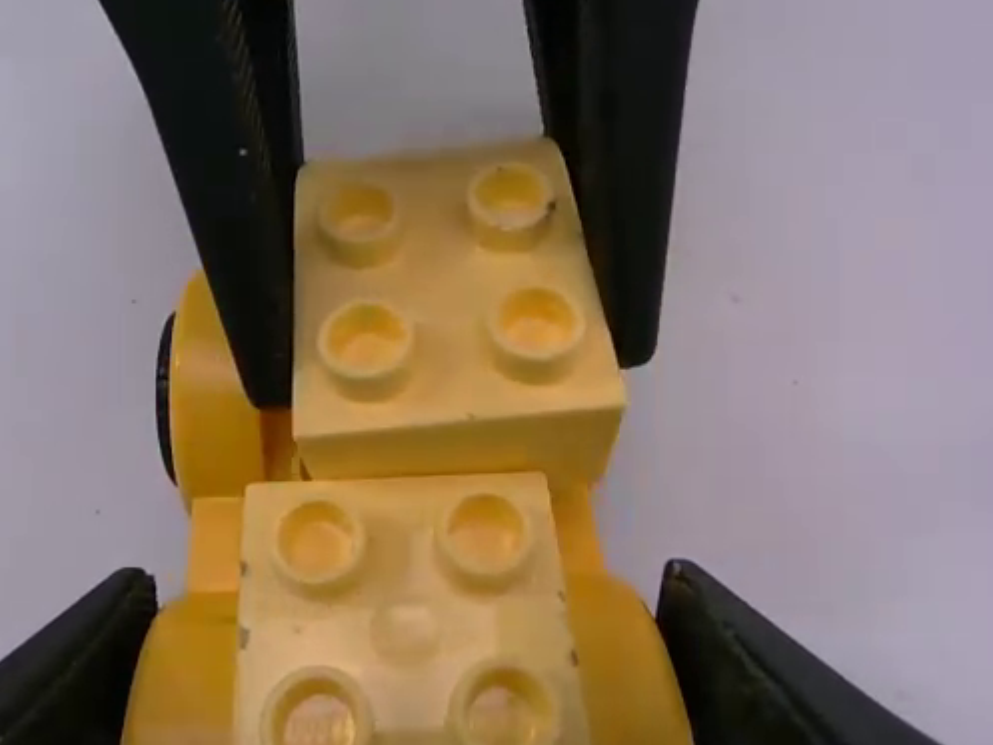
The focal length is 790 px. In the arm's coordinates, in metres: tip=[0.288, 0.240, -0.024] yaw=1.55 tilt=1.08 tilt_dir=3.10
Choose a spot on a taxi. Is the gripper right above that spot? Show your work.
Taxi: pixel (626, 704)
Spot straight below the gripper: (403, 609)
Gap right in the image: about 0.021 m
Gap up in the image: about -0.014 m
Image right, in the arm's axes = (cos(yaw), sin(yaw)) = (cos(1.55), sin(1.55)) = (0.021, 1.000)
Image up, in the arm's axes = (-sin(yaw), cos(yaw)) = (-1.000, 0.021)
Move = gap right * image right + gap up * image up = 0.021 * (0.021, 1.000) + (-0.014) * (-1.000, 0.021) = (0.014, 0.021) m
New position = tip + move = (0.288, 0.240) + (0.014, 0.021) = (0.302, 0.261) m
Distance to move = sqrt(0.014^2 + 0.021^2) = 0.025 m
Lined up (within 0.02 m)? 0.025 >= 0.02, so no
